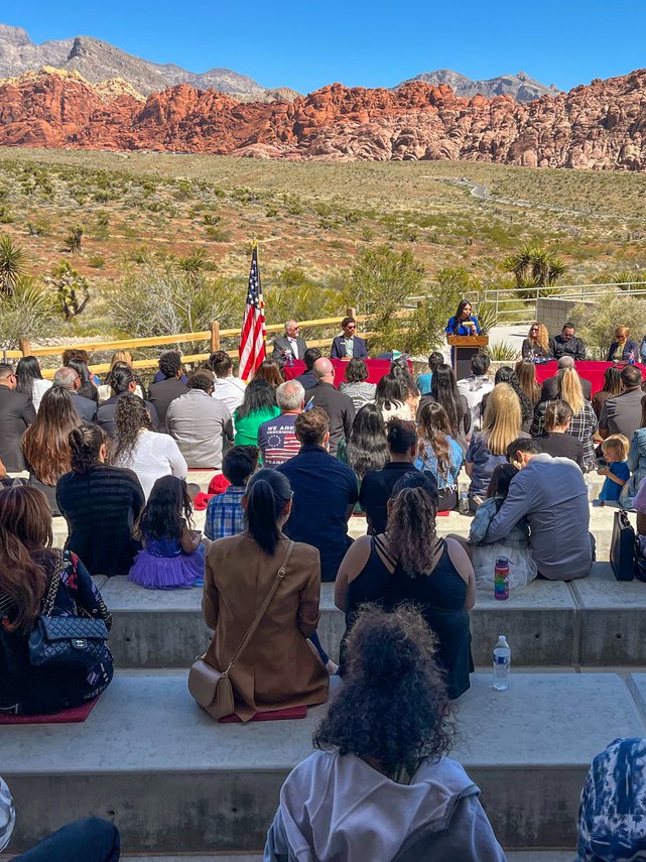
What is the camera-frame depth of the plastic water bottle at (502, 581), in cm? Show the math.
Edges: (502, 556), (501, 600)
True span across the view ~ 25.4 cm
Span in pixels = sqrt((502 - 501)**2 + (600 - 556)**2) = 44 px
Focal length ~ 890 px
Distance from the camera = focal length * true span / span in pixels = 890 * 25.4 / 44 = 513.8 cm
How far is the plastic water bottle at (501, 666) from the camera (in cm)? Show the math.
Edges: (501, 635), (501, 690)
True span across the view ~ 27.3 cm
Span in pixels = 690 - 635 = 55 px
Distance from the camera = focal length * true span / span in pixels = 890 * 27.3 / 55 = 441.8 cm
